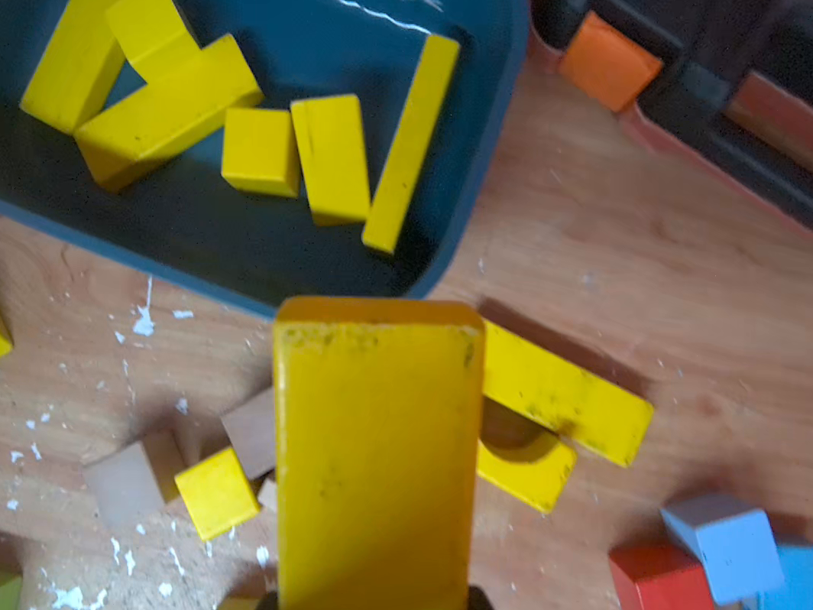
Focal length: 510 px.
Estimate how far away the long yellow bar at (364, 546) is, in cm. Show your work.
Real size ≈ 2.9 cm
Edges: (277, 546), (470, 546)
Size in the image = 470 − 277 = 193 px
Depth = focal length × real size / size in the image = 510 × 2.9 / 193 = 7.7 cm
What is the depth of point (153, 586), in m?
0.257
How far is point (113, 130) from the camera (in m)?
0.245
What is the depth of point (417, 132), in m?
0.223
